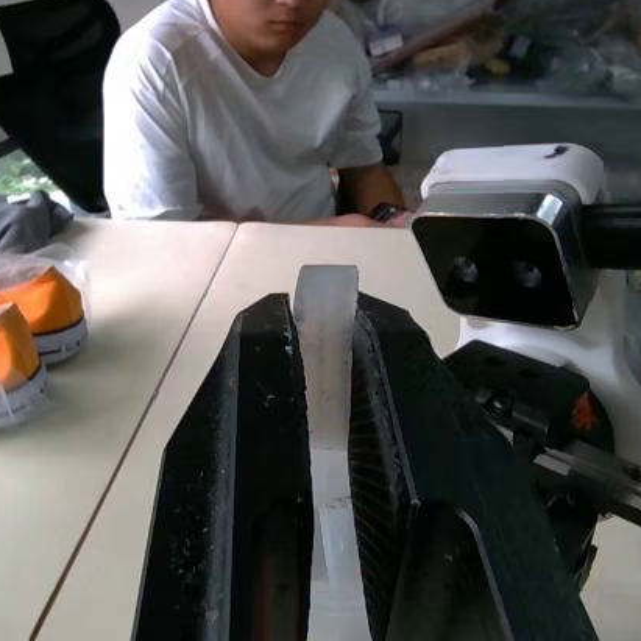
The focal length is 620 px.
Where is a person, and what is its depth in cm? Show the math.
Location: (254, 97)
Edge pixels: (111, 59), (365, 59)
Size in pixels = 365 - 111 = 254 px
True size: about 40.6 cm
Distance from the camera = focal length * true size / size in pixels = 620 * 40.6 / 254 = 99.1 cm
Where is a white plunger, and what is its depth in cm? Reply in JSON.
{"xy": [325, 392], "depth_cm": 9.6}
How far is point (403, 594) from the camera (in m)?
0.064
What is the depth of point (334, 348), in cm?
9.3
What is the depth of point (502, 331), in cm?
19.4
